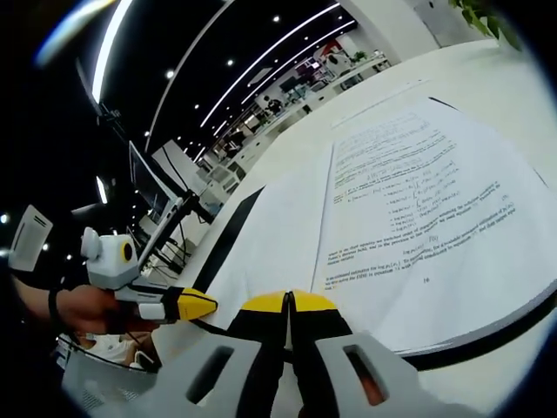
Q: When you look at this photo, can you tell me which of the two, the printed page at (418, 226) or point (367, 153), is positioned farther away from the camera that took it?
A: The farther one is point (367, 153).
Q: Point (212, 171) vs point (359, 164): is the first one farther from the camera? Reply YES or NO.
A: YES.
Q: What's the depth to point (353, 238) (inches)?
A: Estimated at 4.9 inches.
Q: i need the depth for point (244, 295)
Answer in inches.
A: About 6.6 inches.
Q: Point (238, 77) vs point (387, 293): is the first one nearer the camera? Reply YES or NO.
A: NO.
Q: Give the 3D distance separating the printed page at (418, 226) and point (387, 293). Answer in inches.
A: Approximately 1.8 inches.
